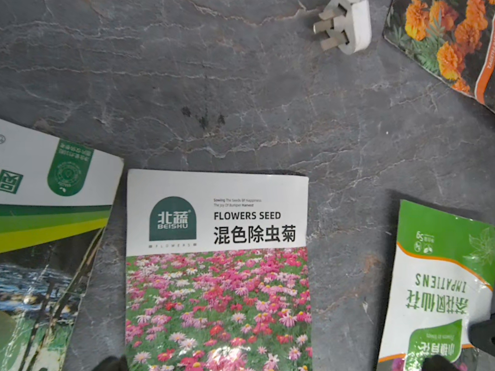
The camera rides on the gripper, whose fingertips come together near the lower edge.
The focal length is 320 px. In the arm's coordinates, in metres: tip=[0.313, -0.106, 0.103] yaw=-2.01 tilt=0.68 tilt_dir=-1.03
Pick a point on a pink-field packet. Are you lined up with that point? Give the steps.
Pink-field packet: pixel (219, 347)
Where the gripper would land if it went straight down: (204, 294)
Gap right in the image ≈ 0.009 m
Gap up in the image ≈ -0.028 m
Image right, in the arm's axes = (cos(yaw), sin(yaw)) = (cos(-2.01), sin(-2.01)) = (-0.425, -0.905)
Image up, in the arm's axes = (-sin(yaw), cos(yaw)) = (0.905, -0.425)
Move = gap right × image right + gap up × image up = 0.009 × (-0.425, -0.905) + (-0.028) × (0.905, -0.425) = (-0.029, 0.004) m
Target = tip + move = (0.313, -0.106) + (-0.029, 0.004) = (0.284, -0.102) m
Length of the move = √((-0.029)² + 0.004²) = 0.029 m
Lined up (within 0.02 m)? 0.029 ≥ 0.02, so no
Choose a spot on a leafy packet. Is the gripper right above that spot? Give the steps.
Leafy packet: pixel (443, 270)
Where the gripper would land if it went straight down: (204, 294)
Gap right in the image ≈ 0.187 m
Gap up in the image ≈ 0.001 m
Image right, in the arm's axes = (cos(yaw), sin(yaw)) = (cos(-2.01), sin(-2.01)) = (-0.425, -0.905)
Image up, in the arm's axes = (-sin(yaw), cos(yaw)) = (0.905, -0.425)
Move = gap right × image right + gap up × image up = 0.187 × (-0.425, -0.905) + 0.001 × (0.905, -0.425) = (-0.079, -0.170) m
Target = tip + move = (0.313, -0.106) + (-0.079, -0.170) = (0.234, -0.276) m
Length of the move = √((-0.079)² + (-0.170)²) = 0.187 m
Lined up (within 0.02 m)? 0.187 ≥ 0.02, so no
